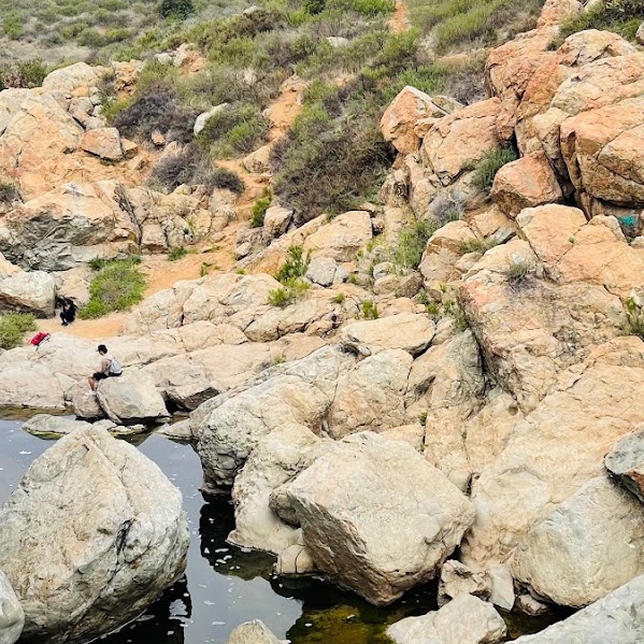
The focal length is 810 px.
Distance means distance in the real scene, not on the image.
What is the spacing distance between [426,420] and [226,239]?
1407 cm

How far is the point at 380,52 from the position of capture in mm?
27518

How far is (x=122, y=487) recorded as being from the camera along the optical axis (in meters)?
9.62

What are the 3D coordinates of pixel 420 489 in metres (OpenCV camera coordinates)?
(1.25, 2.11, 10.21)

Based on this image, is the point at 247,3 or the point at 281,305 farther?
the point at 247,3

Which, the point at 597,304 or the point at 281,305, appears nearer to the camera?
the point at 597,304

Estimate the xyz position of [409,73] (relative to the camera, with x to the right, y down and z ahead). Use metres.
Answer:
(2.70, -7.69, 25.12)

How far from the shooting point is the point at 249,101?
29.7 meters

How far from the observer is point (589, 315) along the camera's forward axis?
39.0 feet

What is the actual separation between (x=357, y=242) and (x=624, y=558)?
1203 centimetres

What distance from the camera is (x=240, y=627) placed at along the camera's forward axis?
29.0 ft

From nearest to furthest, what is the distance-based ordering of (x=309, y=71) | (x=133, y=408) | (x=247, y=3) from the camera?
(x=133, y=408)
(x=309, y=71)
(x=247, y=3)

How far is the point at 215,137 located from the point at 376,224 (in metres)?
10.5

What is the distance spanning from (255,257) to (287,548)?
40.7 ft

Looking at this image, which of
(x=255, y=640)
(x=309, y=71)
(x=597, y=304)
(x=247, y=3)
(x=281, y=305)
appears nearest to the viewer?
(x=255, y=640)

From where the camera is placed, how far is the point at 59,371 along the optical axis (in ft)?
58.0

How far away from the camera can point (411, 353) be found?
44.9ft

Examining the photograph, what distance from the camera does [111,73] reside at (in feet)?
107

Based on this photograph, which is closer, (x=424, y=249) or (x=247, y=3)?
(x=424, y=249)

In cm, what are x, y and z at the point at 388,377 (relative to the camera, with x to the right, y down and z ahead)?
(108, 90, 1309)

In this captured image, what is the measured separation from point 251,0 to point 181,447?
3426 centimetres

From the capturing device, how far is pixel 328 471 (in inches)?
404

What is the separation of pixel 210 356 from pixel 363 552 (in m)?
8.40
